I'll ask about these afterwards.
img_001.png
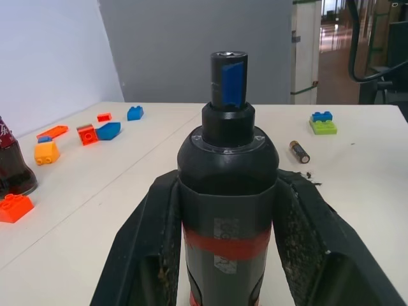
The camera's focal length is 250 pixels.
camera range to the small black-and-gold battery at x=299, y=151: 35 centimetres
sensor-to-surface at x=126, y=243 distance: 6 centimetres
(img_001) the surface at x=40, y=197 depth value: 35 centimetres
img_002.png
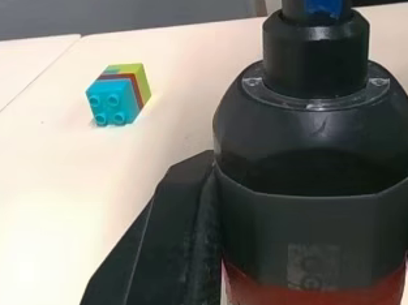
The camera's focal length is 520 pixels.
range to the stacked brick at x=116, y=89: 41 centimetres
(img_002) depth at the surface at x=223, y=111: 8 centimetres
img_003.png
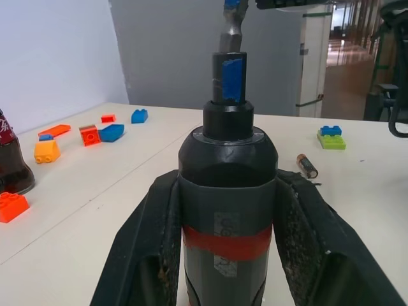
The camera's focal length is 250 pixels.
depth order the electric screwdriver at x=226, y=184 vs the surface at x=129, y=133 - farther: the surface at x=129, y=133
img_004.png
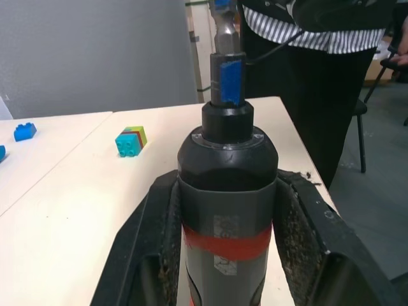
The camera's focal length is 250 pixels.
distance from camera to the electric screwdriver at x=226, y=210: 8 centimetres
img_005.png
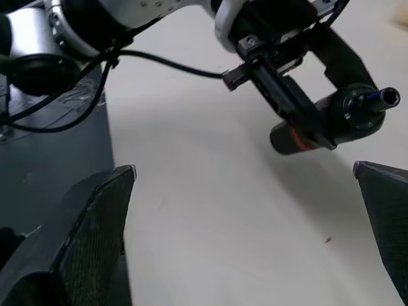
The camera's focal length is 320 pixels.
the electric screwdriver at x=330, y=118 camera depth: 20 centimetres
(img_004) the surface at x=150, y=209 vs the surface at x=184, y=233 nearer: the surface at x=150, y=209
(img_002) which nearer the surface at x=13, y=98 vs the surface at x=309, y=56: the surface at x=309, y=56
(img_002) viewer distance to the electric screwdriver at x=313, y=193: 7 centimetres
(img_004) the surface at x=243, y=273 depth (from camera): 9 centimetres
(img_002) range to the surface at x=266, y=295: 8 centimetres
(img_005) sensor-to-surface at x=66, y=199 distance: 7 centimetres
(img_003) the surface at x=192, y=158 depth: 8 centimetres
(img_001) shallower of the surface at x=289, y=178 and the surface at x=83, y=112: the surface at x=289, y=178
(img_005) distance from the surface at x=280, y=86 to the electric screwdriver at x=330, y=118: 4 centimetres
